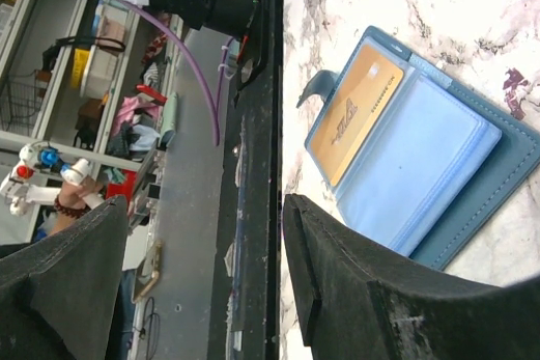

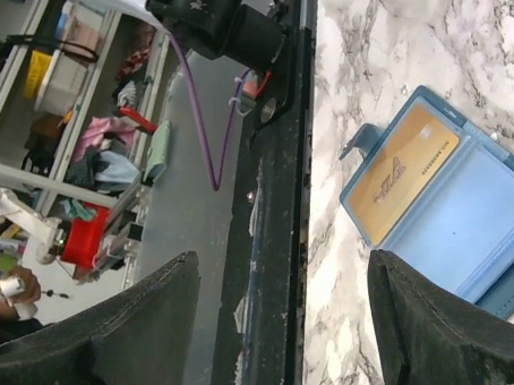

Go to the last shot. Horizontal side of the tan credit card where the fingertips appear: left
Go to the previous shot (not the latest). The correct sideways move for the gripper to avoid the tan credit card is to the left.
